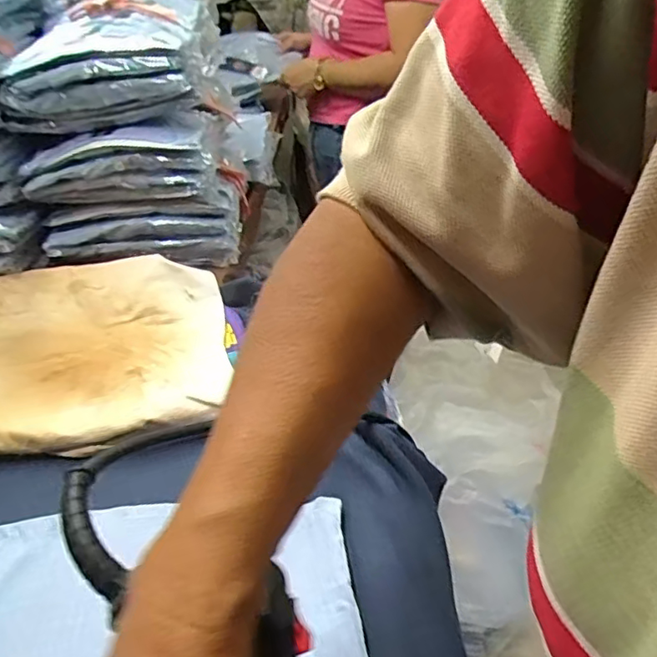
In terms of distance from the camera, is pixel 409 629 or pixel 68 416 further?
pixel 68 416

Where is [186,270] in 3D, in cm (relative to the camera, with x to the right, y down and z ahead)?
(-15.6, -6.4, 64.2)

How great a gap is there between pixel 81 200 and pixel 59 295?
0.120 meters

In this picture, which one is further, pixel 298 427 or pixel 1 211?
pixel 1 211

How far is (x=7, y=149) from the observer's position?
2.101 ft

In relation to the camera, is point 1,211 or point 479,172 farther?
point 1,211

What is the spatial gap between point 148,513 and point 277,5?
99.63 inches

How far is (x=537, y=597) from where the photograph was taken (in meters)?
0.245

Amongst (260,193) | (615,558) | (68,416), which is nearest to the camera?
(615,558)

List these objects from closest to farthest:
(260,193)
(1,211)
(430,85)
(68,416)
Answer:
(430,85) < (68,416) < (1,211) < (260,193)

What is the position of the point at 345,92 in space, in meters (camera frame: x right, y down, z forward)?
(0.036, -0.512, 1.270)

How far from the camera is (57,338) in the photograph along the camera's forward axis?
591mm

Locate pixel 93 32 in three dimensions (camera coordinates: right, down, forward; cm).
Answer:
(-25.3, -32.0, 63.6)

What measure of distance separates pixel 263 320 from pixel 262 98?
4.255 ft

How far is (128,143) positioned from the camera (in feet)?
2.090

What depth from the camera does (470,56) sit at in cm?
19.9

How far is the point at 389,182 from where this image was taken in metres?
0.229

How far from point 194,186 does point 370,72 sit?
28.95 inches

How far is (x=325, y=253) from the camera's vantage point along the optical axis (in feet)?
0.792

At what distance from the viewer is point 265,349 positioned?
0.753ft

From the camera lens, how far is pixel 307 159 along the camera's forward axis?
100.40 inches

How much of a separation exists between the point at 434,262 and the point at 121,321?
46.7cm

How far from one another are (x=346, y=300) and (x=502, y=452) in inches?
37.86
